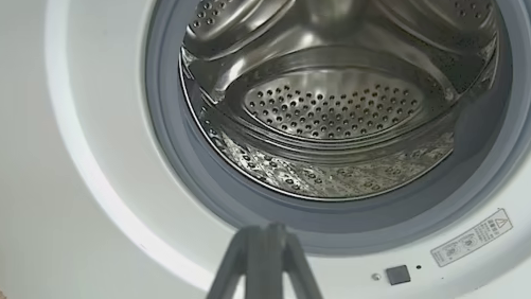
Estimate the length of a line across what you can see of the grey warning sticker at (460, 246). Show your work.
True span ≈ 8.3 cm
Edge pixels: (435, 262), (508, 217)
Span in pixels = √((508 − 435)² + (262 − 217)²) = 86 px
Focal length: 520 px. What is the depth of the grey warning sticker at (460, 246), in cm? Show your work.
Distance from the camera = focal length × true span ÷ span in pixels = 520 × 8.3 ÷ 86 = 50.2 cm
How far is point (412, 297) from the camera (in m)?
0.562
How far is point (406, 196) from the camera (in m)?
0.530
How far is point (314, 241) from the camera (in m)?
0.540
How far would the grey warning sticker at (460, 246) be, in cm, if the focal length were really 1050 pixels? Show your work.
Distance from the camera = focal length × true span ÷ span in pixels = 1050 × 8.3 ÷ 86 = 101.3 cm
